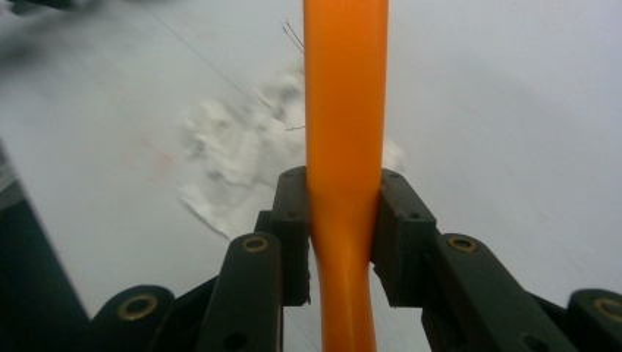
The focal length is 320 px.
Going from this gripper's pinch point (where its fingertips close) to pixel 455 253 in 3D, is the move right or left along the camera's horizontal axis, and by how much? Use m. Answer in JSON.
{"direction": "right", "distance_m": 0.022}

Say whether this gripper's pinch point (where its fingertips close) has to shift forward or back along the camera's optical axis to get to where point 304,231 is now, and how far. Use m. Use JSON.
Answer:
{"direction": "back", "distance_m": 0.035}

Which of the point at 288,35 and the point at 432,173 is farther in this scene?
the point at 288,35

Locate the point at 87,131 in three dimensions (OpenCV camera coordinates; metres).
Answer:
(-0.210, -0.043, 0.298)

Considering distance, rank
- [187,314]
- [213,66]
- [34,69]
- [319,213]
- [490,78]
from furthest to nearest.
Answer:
[34,69], [213,66], [490,78], [319,213], [187,314]

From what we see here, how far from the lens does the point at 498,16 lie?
26.9cm

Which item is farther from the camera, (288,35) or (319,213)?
(288,35)

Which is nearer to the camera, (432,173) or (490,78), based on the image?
(432,173)

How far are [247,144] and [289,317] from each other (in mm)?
134

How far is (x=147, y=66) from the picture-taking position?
1.049ft

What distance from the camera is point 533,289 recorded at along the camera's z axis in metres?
0.190

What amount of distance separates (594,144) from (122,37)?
43.9cm

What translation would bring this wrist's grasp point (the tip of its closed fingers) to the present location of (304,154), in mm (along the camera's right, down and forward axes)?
(-13, -25, 135)

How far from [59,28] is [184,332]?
44.6 centimetres

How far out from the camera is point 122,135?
0.947 feet

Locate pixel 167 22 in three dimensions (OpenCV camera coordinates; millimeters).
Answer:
(-153, -166, 341)

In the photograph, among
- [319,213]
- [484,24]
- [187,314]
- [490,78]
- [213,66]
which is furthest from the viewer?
[213,66]

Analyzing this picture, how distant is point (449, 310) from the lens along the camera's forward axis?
6.6 cm

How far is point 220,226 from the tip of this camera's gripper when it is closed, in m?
0.147

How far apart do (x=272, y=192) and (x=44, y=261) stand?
0.272 m

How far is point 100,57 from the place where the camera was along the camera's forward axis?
0.336 metres

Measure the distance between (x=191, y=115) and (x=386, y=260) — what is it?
250 mm

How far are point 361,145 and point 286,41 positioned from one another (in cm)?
24.5

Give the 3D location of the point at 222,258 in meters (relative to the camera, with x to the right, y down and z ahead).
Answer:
(-0.062, 0.058, 0.226)

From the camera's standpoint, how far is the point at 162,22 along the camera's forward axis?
1.124 ft

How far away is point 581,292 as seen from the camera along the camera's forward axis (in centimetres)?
6.0

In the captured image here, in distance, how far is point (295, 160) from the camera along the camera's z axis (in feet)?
0.811
